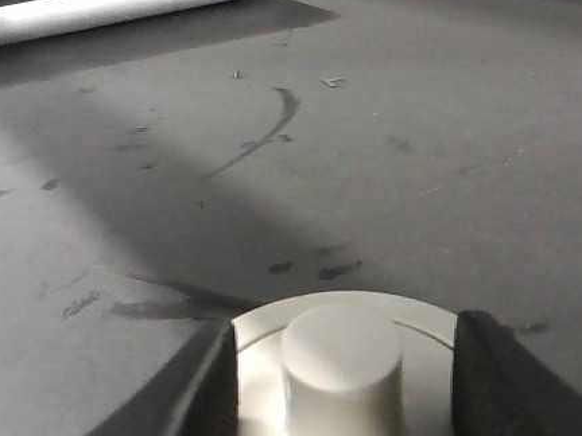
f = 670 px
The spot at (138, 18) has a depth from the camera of 72.4 cm.
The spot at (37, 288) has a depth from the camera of 31.9 cm.
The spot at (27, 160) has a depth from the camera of 44.1 cm.
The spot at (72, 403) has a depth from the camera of 25.5 cm.
